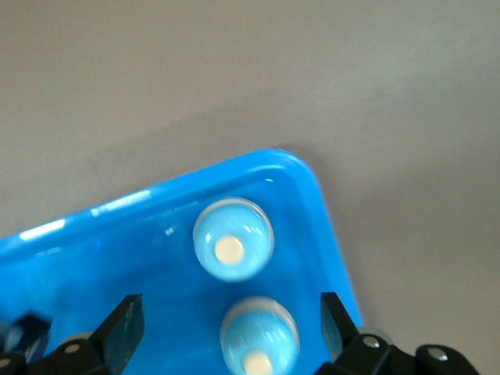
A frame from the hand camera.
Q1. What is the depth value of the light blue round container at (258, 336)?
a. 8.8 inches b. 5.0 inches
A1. a

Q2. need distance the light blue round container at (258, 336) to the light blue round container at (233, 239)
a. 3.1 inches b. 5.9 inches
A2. a

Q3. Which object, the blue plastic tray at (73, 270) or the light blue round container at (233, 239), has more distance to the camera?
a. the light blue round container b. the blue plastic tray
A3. b

